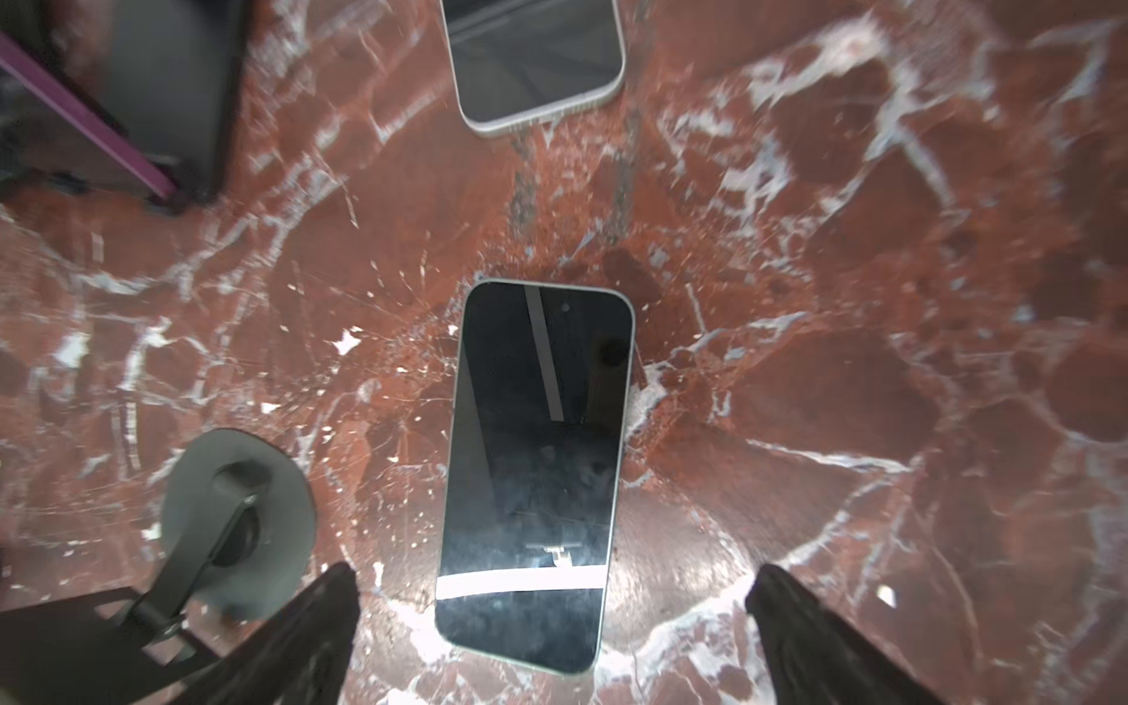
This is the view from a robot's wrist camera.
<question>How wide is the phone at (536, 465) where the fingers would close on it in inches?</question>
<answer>Roughly 2.9 in</answer>
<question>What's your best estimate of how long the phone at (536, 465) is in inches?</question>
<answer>Roughly 6.0 in</answer>
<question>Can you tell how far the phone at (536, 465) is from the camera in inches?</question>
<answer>Roughly 6.5 in</answer>
